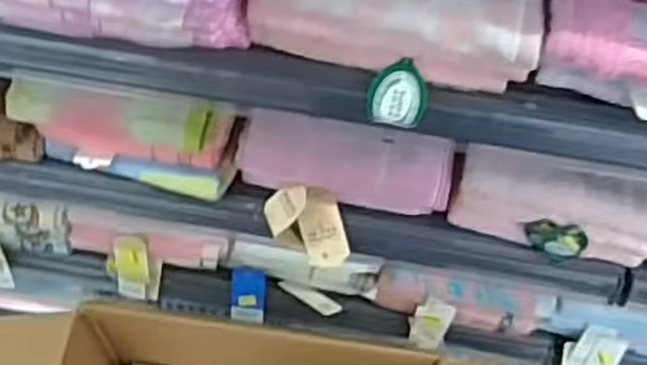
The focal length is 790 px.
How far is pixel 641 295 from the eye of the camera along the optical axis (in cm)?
77.4

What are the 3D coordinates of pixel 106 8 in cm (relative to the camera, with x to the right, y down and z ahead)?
(-14.4, -11.5, 51.4)

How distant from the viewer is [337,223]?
2.478 feet

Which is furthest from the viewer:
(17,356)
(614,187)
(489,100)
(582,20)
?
(17,356)

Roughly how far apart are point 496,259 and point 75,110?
1.460 feet

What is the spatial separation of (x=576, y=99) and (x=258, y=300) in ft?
1.736

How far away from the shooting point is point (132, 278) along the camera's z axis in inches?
38.46

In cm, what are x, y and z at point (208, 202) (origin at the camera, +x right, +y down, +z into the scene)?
(-11.1, 1.9, 76.4)

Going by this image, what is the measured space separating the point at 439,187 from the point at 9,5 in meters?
0.391

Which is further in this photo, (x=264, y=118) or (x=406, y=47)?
(x=264, y=118)

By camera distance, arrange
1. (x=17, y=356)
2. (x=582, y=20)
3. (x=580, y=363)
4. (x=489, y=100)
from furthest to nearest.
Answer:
(x=580, y=363), (x=17, y=356), (x=489, y=100), (x=582, y=20)

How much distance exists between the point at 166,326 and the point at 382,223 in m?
0.314

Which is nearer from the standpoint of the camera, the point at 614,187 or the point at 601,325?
the point at 614,187

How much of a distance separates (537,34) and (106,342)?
667 mm

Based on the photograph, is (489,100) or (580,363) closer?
(489,100)

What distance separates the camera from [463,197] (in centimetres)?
72.7

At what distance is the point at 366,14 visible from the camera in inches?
19.61

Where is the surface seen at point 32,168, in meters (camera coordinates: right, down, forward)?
(-0.300, -0.014, 0.805)

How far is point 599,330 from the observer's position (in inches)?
36.28

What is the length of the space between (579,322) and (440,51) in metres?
0.526

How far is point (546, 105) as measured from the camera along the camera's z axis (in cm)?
56.3

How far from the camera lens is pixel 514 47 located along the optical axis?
499mm

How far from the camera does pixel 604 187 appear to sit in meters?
0.695
